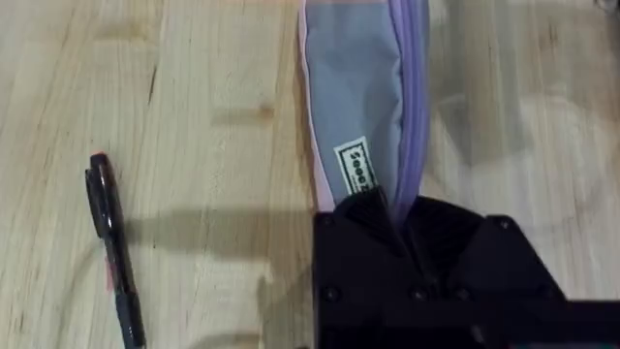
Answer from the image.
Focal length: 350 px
depth to the spot at 406,80 = 181mm
the spot at 124,68 z-depth = 263mm
deeper of the spot at 378,296 and the spot at 435,157 = The spot at 435,157
the spot at 568,90 depth from viewpoint = 314mm
camera range to the spot at 55,284 = 225mm
